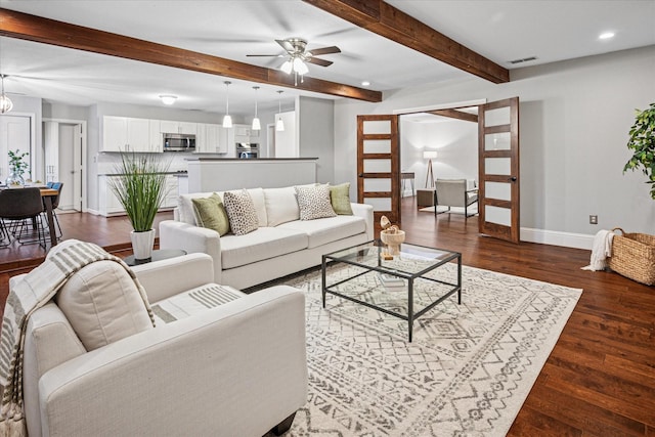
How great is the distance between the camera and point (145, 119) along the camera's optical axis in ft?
27.2

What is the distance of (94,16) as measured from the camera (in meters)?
3.35

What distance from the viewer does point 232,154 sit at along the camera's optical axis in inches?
380

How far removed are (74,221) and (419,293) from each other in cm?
673

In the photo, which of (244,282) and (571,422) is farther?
(244,282)

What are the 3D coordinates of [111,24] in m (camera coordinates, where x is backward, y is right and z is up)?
(-3.52, -2.00, 1.79)

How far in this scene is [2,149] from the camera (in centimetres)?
700

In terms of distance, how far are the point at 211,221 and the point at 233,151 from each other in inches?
258

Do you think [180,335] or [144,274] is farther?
[144,274]

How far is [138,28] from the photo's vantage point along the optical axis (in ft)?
11.9

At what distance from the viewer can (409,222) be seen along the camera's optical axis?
7.24 m

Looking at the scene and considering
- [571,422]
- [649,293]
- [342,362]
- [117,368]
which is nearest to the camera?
[117,368]

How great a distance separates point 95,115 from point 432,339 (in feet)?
27.1

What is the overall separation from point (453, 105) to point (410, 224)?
2.18 m

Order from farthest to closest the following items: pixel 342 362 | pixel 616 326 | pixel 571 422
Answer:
1. pixel 616 326
2. pixel 342 362
3. pixel 571 422

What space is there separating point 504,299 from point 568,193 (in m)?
2.75

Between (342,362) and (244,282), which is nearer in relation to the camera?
(342,362)

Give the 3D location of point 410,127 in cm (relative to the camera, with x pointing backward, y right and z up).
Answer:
(-1156, 253, 276)

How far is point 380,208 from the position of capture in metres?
7.08

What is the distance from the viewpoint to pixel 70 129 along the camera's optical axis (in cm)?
833

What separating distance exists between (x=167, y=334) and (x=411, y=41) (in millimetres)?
3358

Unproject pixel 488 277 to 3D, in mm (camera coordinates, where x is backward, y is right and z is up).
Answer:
(-3693, 1561, -575)

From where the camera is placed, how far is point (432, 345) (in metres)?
2.37
